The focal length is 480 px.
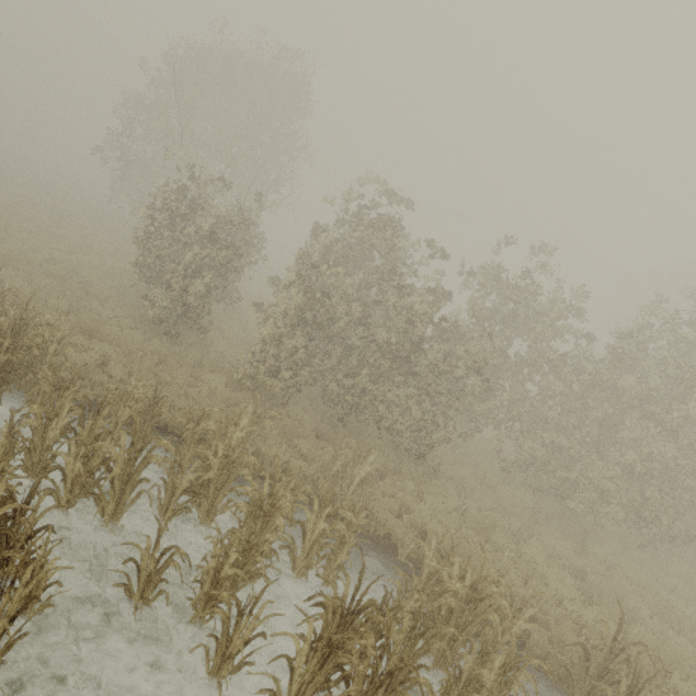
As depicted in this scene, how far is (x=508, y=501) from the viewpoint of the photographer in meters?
13.2

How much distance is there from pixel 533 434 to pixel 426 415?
4.37 metres

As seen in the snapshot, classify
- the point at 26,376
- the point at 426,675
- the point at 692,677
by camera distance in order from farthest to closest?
the point at 692,677 > the point at 26,376 > the point at 426,675

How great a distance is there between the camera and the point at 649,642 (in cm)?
972

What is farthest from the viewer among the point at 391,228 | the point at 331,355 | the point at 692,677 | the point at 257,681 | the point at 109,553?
the point at 391,228

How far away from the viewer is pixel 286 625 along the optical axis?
23.3 ft

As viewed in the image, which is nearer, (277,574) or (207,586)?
(207,586)

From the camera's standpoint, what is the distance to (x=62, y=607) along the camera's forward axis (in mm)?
5909

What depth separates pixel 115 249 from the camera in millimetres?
21207

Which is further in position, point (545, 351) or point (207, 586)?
point (545, 351)

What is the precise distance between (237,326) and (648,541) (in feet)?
46.4

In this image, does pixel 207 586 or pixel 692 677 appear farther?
pixel 692 677

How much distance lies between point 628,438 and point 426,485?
6016 mm

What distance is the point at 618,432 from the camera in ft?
47.4

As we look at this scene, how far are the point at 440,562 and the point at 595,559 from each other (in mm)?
6586

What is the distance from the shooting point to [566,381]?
49.2 ft

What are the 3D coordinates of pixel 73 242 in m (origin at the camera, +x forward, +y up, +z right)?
(19.40, 4.55, -11.78)

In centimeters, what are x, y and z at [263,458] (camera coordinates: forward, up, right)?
(1030, -226, -182)

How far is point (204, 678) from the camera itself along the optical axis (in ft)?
19.6

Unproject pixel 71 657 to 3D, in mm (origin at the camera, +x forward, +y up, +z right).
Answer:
(5481, -3410, -3095)

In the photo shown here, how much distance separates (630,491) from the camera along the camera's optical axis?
13.5m

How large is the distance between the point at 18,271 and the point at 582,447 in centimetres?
1776

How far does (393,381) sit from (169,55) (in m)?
15.2
